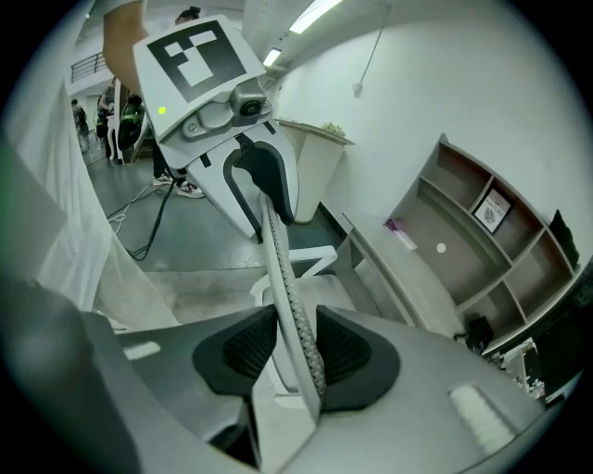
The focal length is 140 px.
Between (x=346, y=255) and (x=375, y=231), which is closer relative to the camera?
(x=375, y=231)

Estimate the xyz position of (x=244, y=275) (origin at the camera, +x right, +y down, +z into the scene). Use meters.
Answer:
(-0.323, 0.238, 0.825)

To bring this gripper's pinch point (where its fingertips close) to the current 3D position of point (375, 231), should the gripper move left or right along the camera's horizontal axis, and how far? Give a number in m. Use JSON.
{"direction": "right", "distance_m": 0.401}

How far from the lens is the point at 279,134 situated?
0.403 feet

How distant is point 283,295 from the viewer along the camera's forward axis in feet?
0.314

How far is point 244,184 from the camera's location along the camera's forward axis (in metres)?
1.487

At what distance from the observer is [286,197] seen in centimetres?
14.2

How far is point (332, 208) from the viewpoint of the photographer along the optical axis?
137.6 cm

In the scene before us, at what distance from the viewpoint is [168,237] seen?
75.1 centimetres

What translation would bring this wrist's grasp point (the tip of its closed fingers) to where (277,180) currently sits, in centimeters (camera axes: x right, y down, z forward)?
(-1.3, -11.2, 3.4)

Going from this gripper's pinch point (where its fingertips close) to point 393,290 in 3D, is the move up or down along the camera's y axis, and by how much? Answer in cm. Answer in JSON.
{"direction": "down", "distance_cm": 14.7}

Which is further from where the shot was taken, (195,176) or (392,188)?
(392,188)

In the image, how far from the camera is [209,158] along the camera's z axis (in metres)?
0.094

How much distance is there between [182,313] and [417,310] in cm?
119.6

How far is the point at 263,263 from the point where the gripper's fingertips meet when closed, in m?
0.791

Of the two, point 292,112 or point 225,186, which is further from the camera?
point 292,112

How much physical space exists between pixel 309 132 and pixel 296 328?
41.34 inches

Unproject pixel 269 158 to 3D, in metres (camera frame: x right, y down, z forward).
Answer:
(-0.028, -0.080, 0.131)

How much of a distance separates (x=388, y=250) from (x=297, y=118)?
8.289 ft

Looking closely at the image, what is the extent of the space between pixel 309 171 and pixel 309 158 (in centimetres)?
9.5

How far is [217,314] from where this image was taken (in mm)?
758

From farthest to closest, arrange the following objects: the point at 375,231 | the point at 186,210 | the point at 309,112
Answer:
1. the point at 309,112
2. the point at 186,210
3. the point at 375,231

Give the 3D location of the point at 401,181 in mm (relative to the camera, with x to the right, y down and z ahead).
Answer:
(682, -359, 746)

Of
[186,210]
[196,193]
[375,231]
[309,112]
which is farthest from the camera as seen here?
[309,112]

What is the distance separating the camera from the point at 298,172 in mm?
1034

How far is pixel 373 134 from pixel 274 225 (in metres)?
1.248

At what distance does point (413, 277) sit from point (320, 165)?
88.8 centimetres
